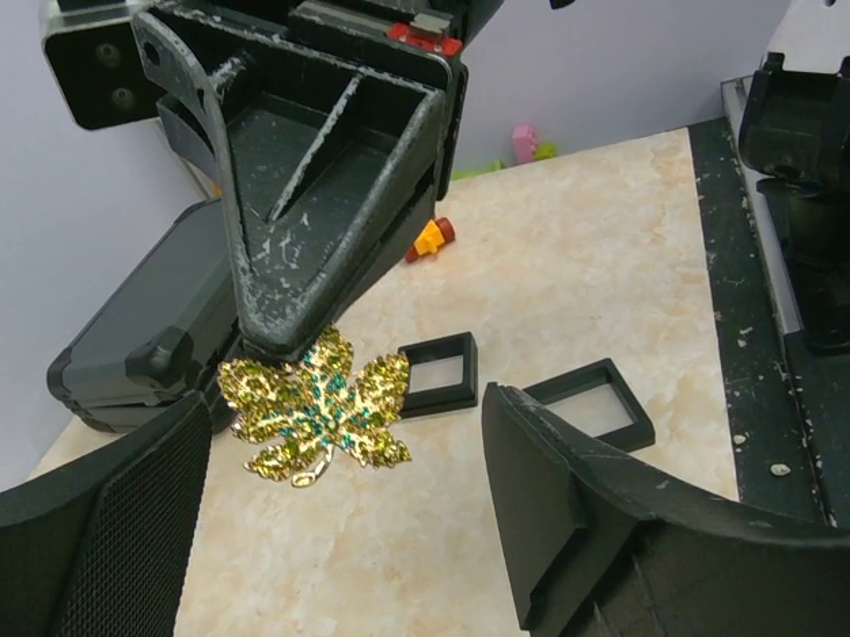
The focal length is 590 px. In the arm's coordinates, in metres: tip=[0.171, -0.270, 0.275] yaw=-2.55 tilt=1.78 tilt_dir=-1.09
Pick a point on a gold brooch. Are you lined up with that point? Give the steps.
Gold brooch: pixel (298, 404)
Spot straight below the gripper: (353, 402)
Error right in the picture ~ -0.006 m
Error up in the picture ~ -0.014 m
Picture right, in the arm's axes = (cos(yaw), sin(yaw)) = (cos(-2.55), sin(-2.55)) = (-0.830, -0.558)
Picture up, in the arm's axes = (-sin(yaw), cos(yaw)) = (0.558, -0.830)
Move = error right * picture right + error up * picture up = -0.006 * (-0.830, -0.558) + (-0.014) * (0.558, -0.830) = (-0.003, 0.015) m
New position = tip + move = (0.171, -0.270) + (-0.003, 0.015) = (0.168, -0.255) m
Distance to move = sqrt((-0.003)**2 + 0.015**2) = 0.015 m
Lined up (within 0.02 m)? 0.015 < 0.02, so yes
